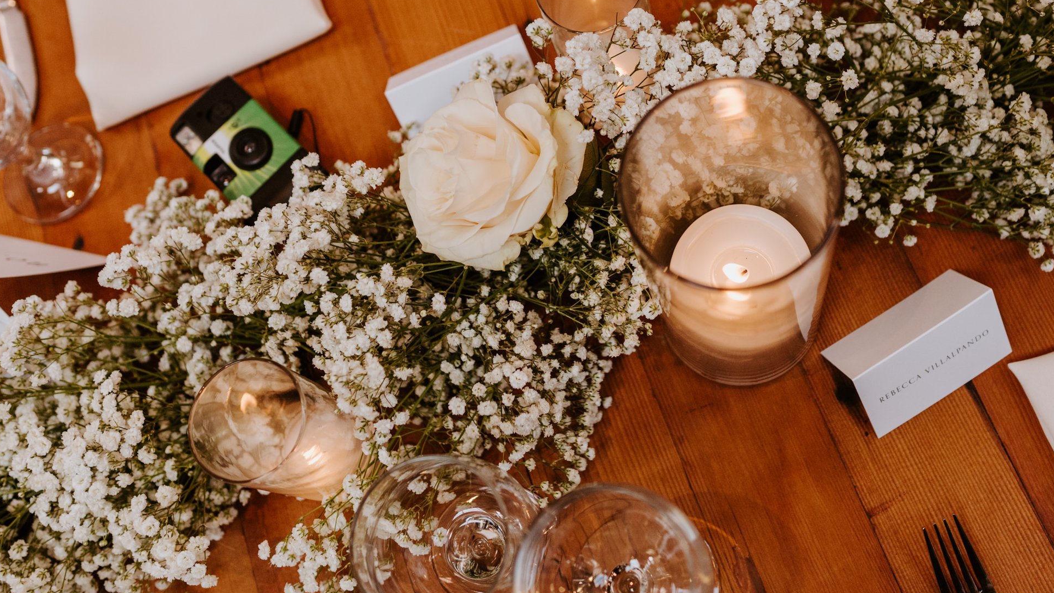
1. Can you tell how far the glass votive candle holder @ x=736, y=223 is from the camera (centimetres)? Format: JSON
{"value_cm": 50.2}
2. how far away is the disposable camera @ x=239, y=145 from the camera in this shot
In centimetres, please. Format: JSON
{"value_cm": 61.4}
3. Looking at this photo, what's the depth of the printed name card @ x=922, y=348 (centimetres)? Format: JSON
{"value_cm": 51.3}
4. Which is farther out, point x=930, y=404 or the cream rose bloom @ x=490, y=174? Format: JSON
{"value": "point x=930, y=404"}
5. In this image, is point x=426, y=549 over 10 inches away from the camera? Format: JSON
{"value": true}
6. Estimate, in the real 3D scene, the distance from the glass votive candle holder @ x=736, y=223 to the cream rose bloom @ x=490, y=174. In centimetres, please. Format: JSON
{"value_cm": 12.0}
